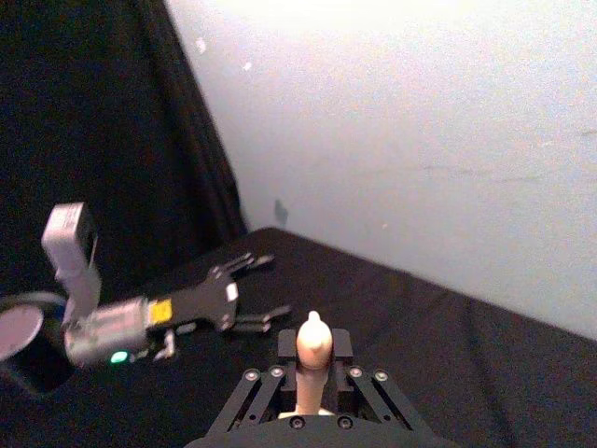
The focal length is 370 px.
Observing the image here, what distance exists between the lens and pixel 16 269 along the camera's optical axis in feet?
2.69

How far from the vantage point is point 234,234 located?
1.06 metres

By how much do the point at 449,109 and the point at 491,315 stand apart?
0.827 ft

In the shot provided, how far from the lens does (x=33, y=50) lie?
77.2 cm

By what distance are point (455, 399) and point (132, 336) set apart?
1.072 ft

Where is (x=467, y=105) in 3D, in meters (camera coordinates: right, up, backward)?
(0.184, 0.128, -0.392)

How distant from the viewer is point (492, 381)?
1.193ft

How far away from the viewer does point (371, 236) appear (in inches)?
24.58

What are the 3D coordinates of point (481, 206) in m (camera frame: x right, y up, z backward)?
(0.218, 0.021, -0.430)

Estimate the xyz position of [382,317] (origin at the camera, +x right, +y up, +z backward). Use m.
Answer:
(0.117, -0.127, -0.497)

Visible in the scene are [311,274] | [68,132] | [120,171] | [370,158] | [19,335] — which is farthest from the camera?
[120,171]

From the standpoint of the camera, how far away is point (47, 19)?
77.6 cm

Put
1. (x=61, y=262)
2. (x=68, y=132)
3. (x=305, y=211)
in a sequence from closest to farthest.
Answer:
(x=61, y=262) < (x=305, y=211) < (x=68, y=132)

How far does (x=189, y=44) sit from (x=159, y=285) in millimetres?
573

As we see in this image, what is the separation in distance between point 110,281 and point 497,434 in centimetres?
89.6

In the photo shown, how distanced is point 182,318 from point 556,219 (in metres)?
0.39

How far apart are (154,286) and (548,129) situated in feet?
2.49

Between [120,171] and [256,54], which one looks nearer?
[256,54]

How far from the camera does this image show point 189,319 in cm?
37.8

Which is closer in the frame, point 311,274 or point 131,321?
point 131,321

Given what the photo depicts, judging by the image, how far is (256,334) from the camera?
1.219ft

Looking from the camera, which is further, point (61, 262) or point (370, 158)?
point (370, 158)

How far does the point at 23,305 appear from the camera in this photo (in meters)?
0.38
